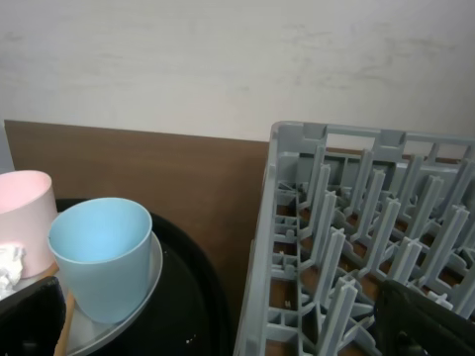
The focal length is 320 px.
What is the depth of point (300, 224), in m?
0.375
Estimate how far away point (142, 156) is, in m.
0.563
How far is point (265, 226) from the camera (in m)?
0.230
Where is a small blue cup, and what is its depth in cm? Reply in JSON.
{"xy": [100, 240], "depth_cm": 27.9}
